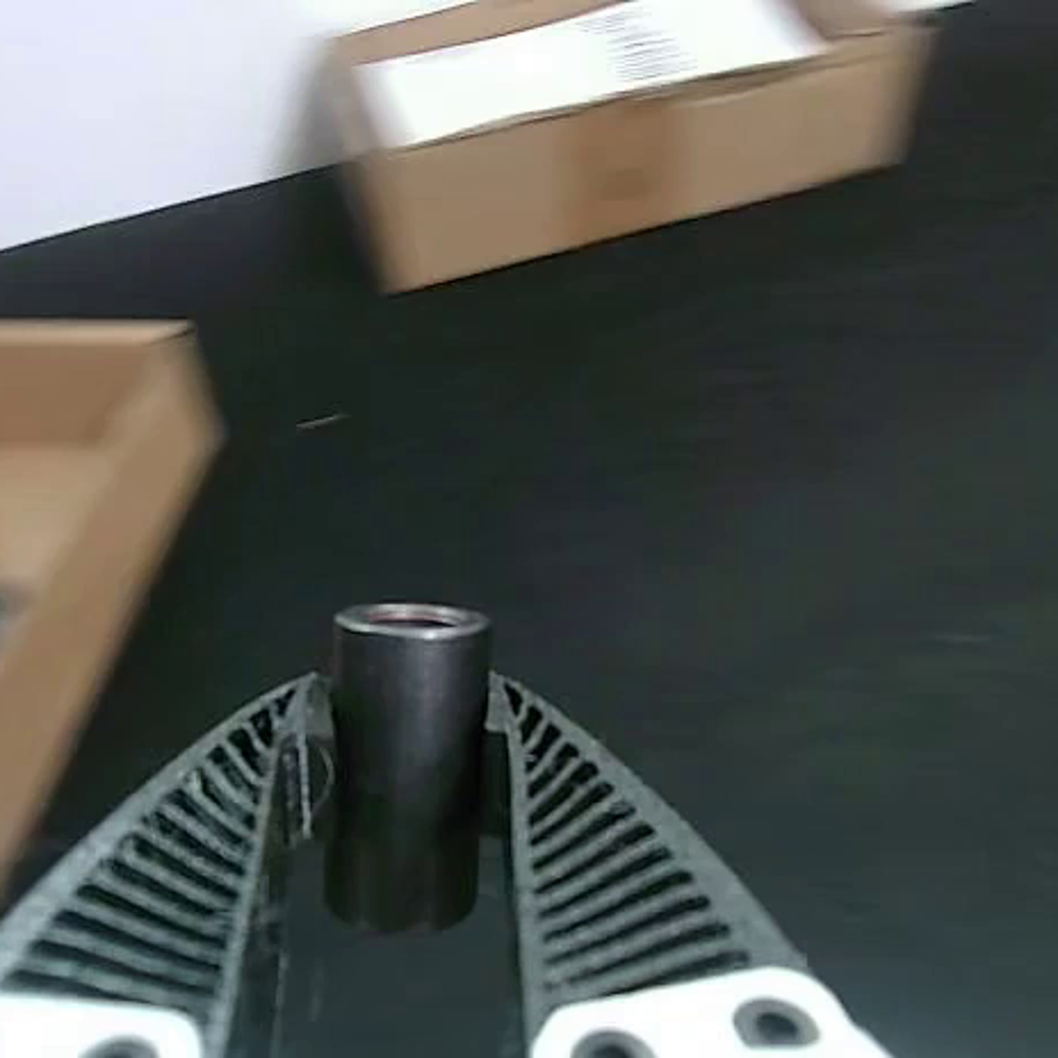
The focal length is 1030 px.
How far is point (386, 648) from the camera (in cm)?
12.5
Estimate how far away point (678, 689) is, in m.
0.24
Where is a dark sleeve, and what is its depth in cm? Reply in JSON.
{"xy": [407, 764], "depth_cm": 12.4}
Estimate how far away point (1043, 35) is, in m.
0.44
